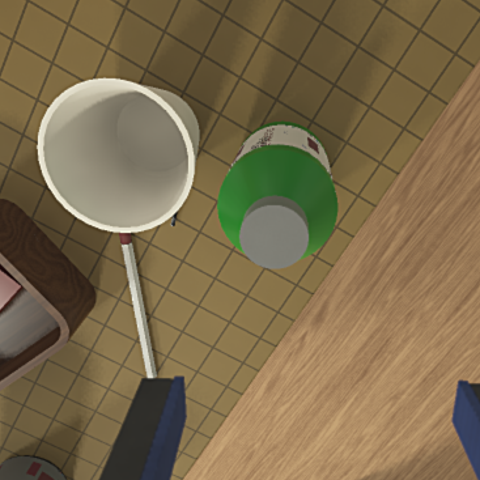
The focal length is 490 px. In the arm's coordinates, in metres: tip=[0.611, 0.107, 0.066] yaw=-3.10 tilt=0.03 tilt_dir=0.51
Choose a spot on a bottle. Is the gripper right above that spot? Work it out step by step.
Bottle: pixel (279, 196)
Spot straight below the gripper: (309, 223)
Error right in the image ≈ -0.014 m
Error up in the image ≈ 0.015 m
Image right, in the arm's axes = (cos(yaw), sin(yaw)) = (cos(-3.10), sin(-3.10)) = (-0.999, -0.042)
Image up, in the arm's axes = (-sin(yaw), cos(yaw)) = (0.042, -0.999)
Move = error right × image right + error up × image up = -0.014 × (-0.999, -0.042) + 0.015 × (0.042, -0.999) = (0.015, -0.014) m
Target = tip + move = (0.611, 0.107) + (0.015, -0.014) = (0.626, 0.093) m
Length of the move = √(0.015² + (-0.014)²) = 0.021 m
Lined up (within 0.02 m)? 0.021 ≥ 0.02, so no
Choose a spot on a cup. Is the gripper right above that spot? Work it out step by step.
Cup: pixel (119, 153)
Spot straight below the gripper: (309, 223)
Error right in the image ≈ -0.123 m
Error up in the image ≈ 0.008 m
Image right, in the arm's axes = (cos(yaw), sin(yaw)) = (cos(-3.10), sin(-3.10)) = (-0.999, -0.042)
Image up, in the arm's axes = (-sin(yaw), cos(yaw)) = (0.042, -0.999)
Move = error right × image right + error up × image up = -0.123 × (-0.999, -0.042) + 0.008 × (0.042, -0.999) = (0.123, -0.003) m
Target = tip + move = (0.611, 0.107) + (0.123, -0.003) = (0.734, 0.104) m
Length of the move = √(0.123² + (-0.003)²) = 0.123 m
Lined up (within 0.02 m)? 0.123 ≥ 0.02, so no
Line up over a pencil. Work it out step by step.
Pencil: pixel (137, 304)
Spot straight below the gripper: (309, 223)
Error right in the image ≈ -0.120 m
Error up in the image ≈ -0.105 m
Image right, in the arm's axes = (cos(yaw), sin(yaw)) = (cos(-3.10), sin(-3.10)) = (-0.999, -0.042)
Image up, in the arm's axes = (-sin(yaw), cos(yaw)) = (0.042, -0.999)
Move = error right × image right + error up × image up = -0.120 × (-0.999, -0.042) + (-0.105) × (0.042, -0.999) = (0.115, 0.110) m
Target = tip + move = (0.611, 0.107) + (0.115, 0.110) = (0.726, 0.217) m
Length of the move = √(0.115² + 0.110²) = 0.159 m
Already lined up (within 0.02 m)? 0.159 ≥ 0.02, so no
